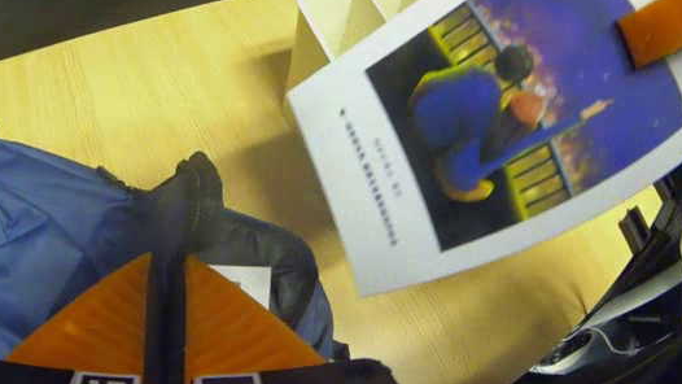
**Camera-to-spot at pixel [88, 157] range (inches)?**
~16.7 in

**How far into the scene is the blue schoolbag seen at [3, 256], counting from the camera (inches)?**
~10.2 in

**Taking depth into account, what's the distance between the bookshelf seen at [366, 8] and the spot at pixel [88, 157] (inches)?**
~15.1 in

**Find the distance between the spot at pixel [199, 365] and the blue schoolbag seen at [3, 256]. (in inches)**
~11.5 in

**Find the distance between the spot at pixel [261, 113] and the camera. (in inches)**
~20.5 in

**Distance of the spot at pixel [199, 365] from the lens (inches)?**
~3.5 in

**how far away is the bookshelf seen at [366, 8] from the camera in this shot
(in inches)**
~16.7 in

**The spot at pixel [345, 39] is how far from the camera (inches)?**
~19.0 in

